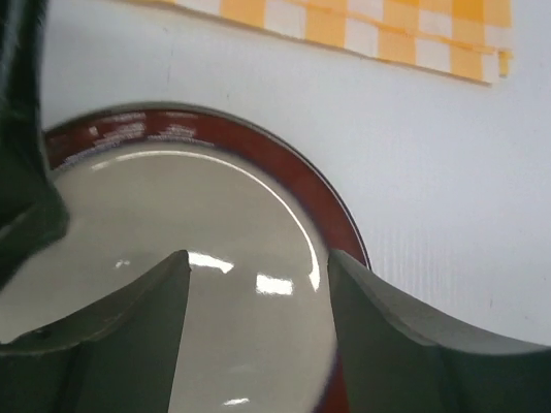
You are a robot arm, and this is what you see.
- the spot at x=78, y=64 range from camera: 20.2 cm.
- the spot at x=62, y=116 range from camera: 19.4 cm.
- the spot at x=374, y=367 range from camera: 9.3 cm.
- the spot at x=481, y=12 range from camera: 27.9 cm.
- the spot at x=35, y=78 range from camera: 10.8 cm.
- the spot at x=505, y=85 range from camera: 28.0 cm.
